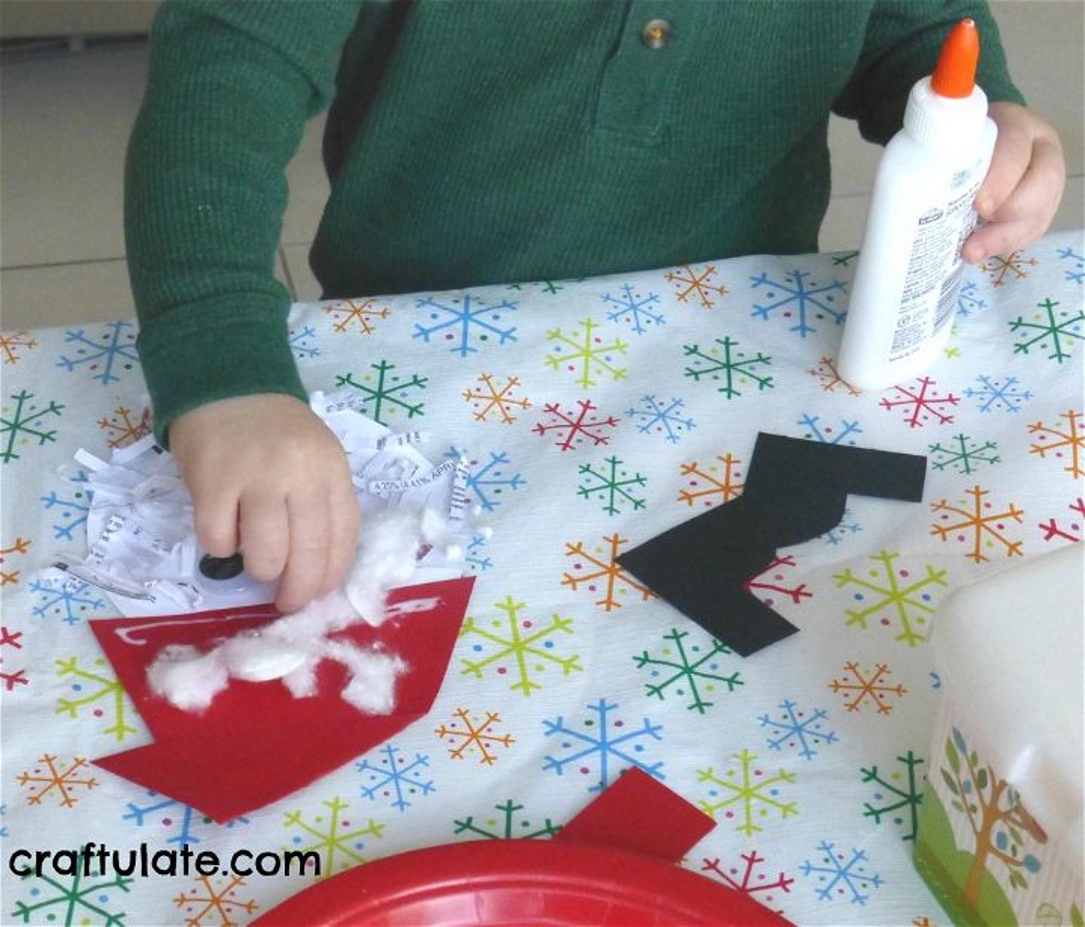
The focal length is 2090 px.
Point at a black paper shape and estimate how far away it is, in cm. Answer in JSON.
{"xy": [763, 526], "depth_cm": 75.9}
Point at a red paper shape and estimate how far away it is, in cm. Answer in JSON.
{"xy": [265, 713], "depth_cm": 69.5}
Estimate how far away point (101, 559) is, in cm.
74.6
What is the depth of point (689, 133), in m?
0.951
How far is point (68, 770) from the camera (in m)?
0.676
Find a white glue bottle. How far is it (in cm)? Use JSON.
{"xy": [919, 225], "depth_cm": 75.9}
